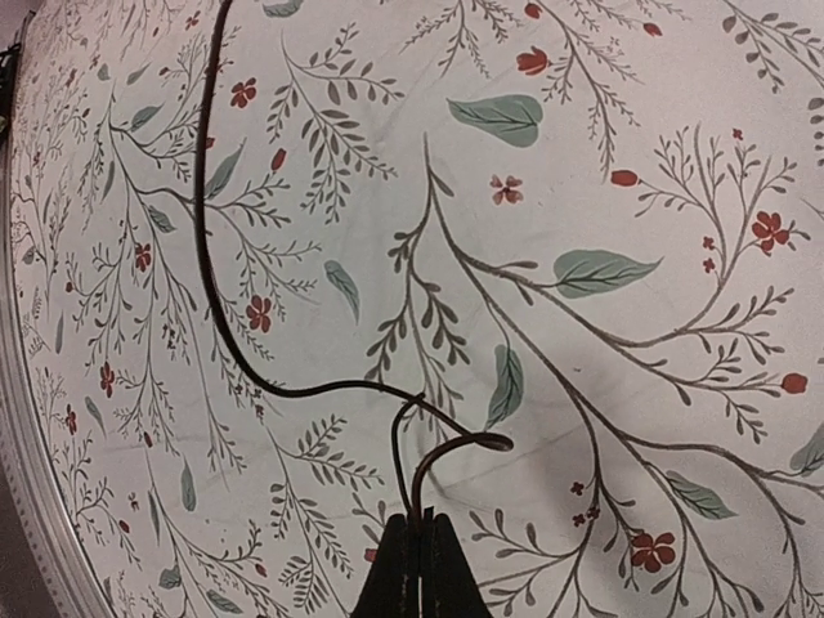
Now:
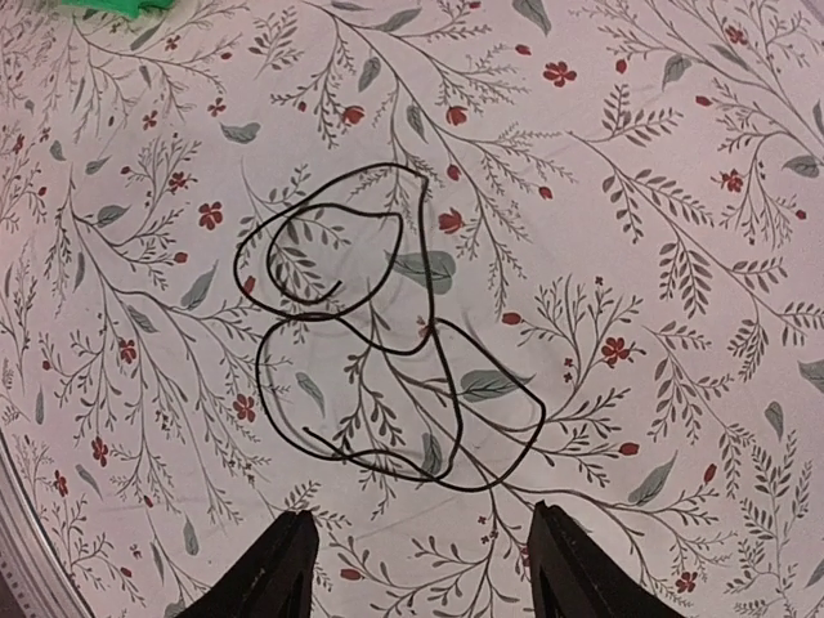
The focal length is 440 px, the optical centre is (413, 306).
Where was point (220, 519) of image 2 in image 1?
[221, 465]
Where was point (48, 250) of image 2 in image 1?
[84, 167]
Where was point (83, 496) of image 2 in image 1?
[89, 433]
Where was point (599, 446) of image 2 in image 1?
[754, 376]
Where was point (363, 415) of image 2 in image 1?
[411, 317]
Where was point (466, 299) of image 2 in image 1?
[559, 152]
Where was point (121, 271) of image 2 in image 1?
[147, 170]
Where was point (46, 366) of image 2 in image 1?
[69, 288]
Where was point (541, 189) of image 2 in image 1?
[646, 26]
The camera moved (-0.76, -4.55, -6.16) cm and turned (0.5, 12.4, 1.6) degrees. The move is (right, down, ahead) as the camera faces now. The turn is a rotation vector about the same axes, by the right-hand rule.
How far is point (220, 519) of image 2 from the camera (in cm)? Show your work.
Same point in image 1: (221, 465)
Lens distortion: too large to triangulate
Estimated depth ≈ 20.7 cm
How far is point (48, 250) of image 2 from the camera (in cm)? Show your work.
Same point in image 1: (84, 167)
Lens distortion: too large to triangulate
Estimated depth ≈ 24.0 cm
